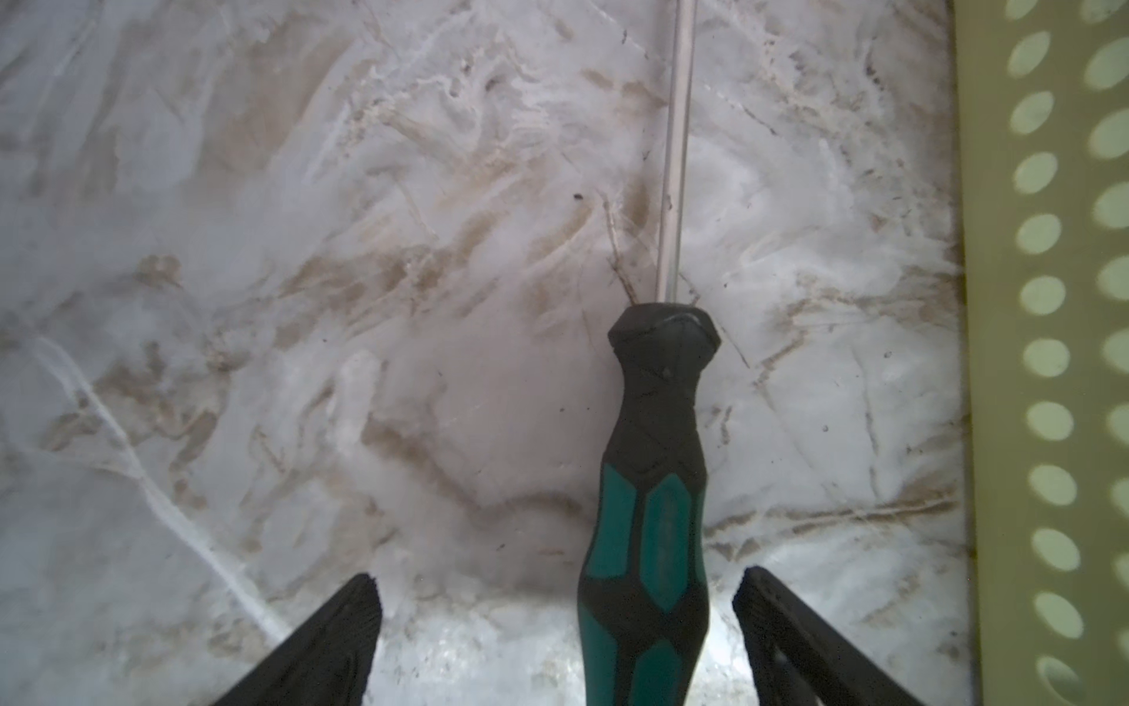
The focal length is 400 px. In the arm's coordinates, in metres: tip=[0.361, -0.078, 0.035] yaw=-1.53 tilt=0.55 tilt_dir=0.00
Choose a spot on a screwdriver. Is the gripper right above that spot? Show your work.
Screwdriver: pixel (641, 592)
Where the gripper would land: (558, 546)
Error right in the picture ≈ 0.018 m
Error up in the picture ≈ 0.000 m
Picture right, in the arm's axes = (cos(yaw), sin(yaw)) = (cos(-1.53), sin(-1.53)) = (0.041, -0.999)
Picture up, in the arm's axes = (-sin(yaw), cos(yaw)) = (0.999, 0.041)
Move = error right * picture right + error up * picture up = 0.018 * (0.041, -0.999) + 0.000 * (0.999, 0.041) = (0.001, -0.018) m
Target = tip + move = (0.361, -0.078) + (0.001, -0.018) = (0.362, -0.096) m
Distance to move = sqrt(0.001^2 + (-0.018)^2) = 0.018 m
Lined up (within 0.02 m)? 0.018 < 0.02, so yes
